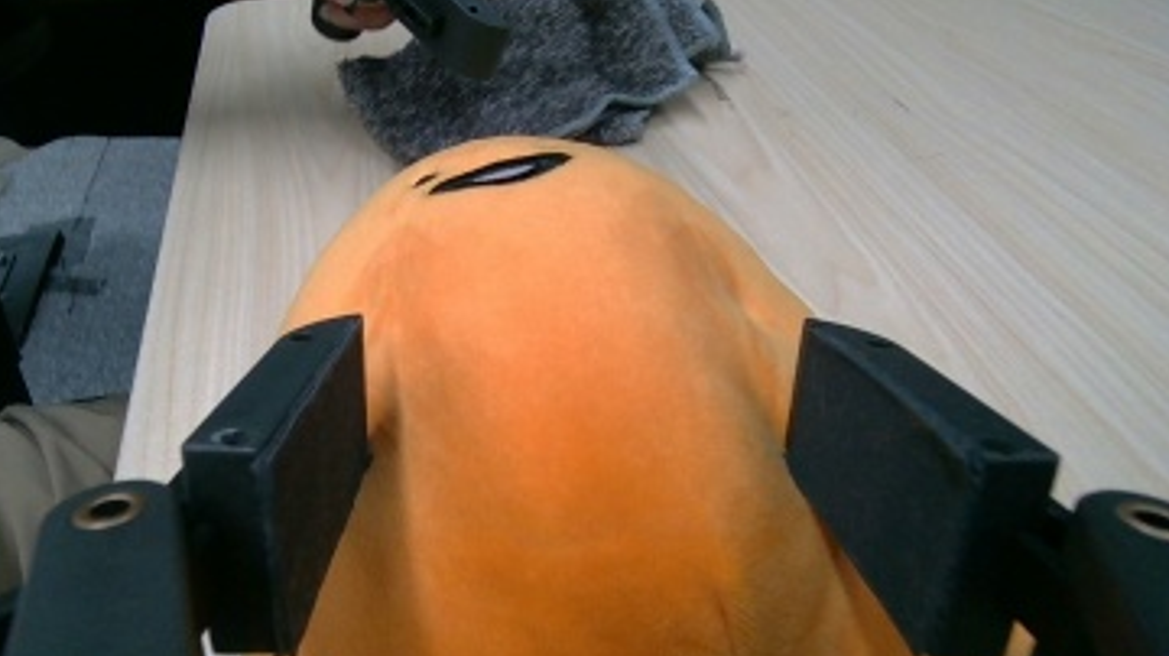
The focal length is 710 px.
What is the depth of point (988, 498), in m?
0.06
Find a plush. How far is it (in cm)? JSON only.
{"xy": [589, 556], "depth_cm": 8.2}
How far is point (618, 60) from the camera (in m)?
0.33
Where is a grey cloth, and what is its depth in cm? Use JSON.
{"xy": [612, 43], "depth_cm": 33.3}
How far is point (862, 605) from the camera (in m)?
0.08
